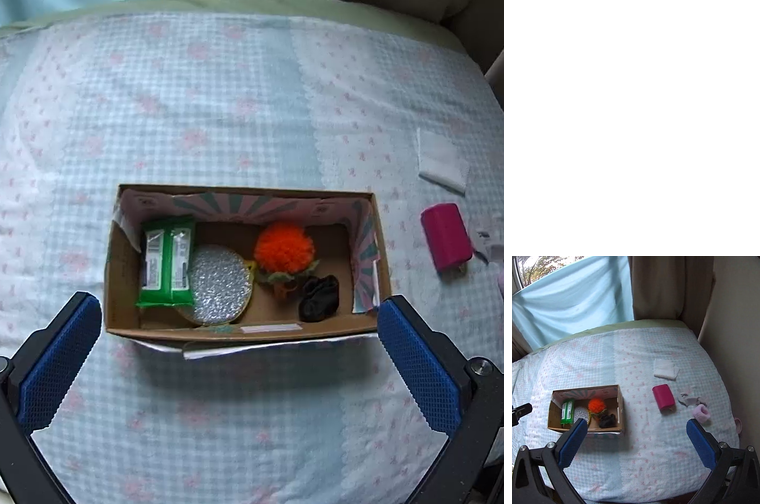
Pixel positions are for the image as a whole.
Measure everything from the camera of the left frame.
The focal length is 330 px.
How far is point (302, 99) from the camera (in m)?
0.561
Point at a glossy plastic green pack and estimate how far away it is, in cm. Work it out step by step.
Location: (166, 263)
Edges: (165, 306), (166, 219)
Size in pixels = sqrt((166 - 165)^2 + (306 - 219)^2) = 87 px
Physical size ≈ 11.2 cm
Distance = focal length * physical size / size in pixels = 330 * 11.2 / 87 = 42.5 cm
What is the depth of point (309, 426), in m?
0.355
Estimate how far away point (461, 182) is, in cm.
49.6
